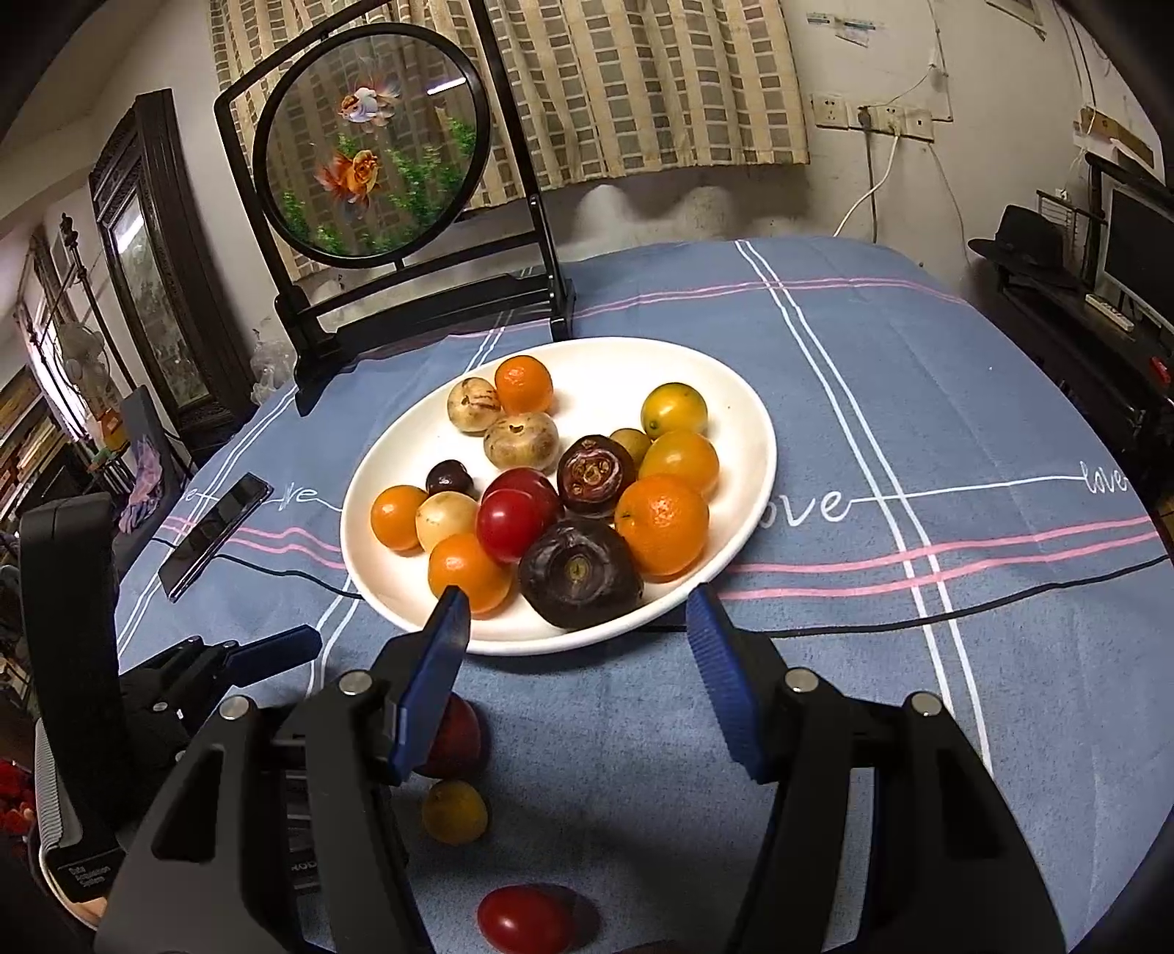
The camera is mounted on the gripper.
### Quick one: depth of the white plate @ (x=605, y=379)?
32.7 cm

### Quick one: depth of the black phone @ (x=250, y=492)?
36.0 cm

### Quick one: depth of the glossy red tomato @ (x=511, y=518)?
18.4 cm

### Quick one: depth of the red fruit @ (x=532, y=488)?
20.5 cm

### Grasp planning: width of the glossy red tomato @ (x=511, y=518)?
2.9 cm

